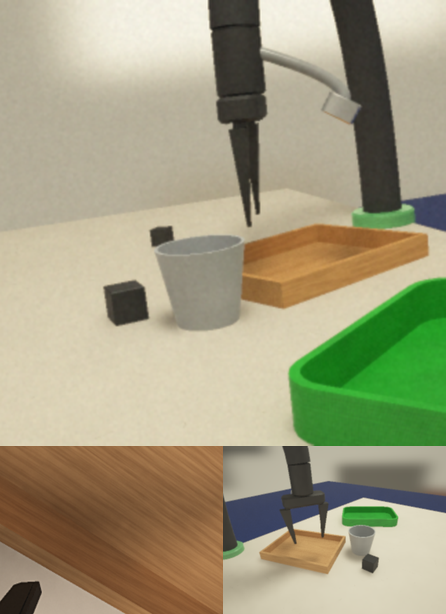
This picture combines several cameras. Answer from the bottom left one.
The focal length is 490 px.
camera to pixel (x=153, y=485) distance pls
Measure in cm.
About 19.7cm
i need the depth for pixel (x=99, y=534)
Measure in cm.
About 21.6cm
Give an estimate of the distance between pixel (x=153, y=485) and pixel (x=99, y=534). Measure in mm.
About 35mm
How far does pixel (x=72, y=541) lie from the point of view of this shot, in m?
About 0.206m
